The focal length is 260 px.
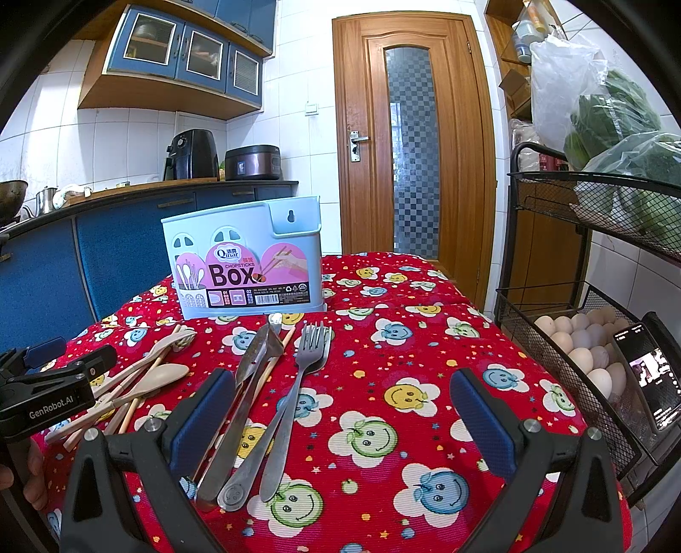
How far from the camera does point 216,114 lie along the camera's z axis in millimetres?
1213

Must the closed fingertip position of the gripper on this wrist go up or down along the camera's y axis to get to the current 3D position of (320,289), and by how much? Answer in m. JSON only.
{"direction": "up", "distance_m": 0.044}

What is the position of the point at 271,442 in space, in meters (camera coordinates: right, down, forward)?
(-0.043, 0.090, 0.137)

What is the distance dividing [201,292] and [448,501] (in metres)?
0.30

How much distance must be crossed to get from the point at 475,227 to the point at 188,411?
4.828ft

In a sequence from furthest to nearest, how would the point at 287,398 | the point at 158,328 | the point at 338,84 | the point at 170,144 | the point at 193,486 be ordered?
1. the point at 338,84
2. the point at 170,144
3. the point at 158,328
4. the point at 287,398
5. the point at 193,486

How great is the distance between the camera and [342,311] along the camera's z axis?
0.916 feet

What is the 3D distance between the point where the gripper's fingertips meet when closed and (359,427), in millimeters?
47

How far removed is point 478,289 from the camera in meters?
1.36

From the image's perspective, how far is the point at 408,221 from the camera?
1.36 m

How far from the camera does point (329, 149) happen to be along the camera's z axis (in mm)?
1322

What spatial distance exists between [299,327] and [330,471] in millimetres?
164

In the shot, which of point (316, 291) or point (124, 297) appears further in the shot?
point (124, 297)

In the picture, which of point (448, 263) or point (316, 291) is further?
point (448, 263)

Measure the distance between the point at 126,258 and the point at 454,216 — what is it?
1.45 metres

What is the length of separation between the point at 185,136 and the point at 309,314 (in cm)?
112.2

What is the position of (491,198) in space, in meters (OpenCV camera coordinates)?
(0.806, -0.524, 1.163)

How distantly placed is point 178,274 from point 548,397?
384 mm

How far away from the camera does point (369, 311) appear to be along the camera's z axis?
0.898 ft

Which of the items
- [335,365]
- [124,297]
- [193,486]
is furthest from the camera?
[124,297]

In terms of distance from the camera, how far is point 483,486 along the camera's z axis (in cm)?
9.2

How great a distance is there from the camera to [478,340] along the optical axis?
0.708 ft

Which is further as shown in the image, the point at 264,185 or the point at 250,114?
the point at 250,114

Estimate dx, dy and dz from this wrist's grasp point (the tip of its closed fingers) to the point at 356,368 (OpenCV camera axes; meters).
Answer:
(0.011, 0.022, 0.073)

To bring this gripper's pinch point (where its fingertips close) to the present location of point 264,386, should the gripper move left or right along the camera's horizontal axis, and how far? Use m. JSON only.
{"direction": "left", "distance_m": 0.061}

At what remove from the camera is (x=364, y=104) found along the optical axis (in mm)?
1144

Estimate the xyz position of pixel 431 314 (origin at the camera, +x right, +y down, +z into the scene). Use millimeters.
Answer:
(95, 20, 263)
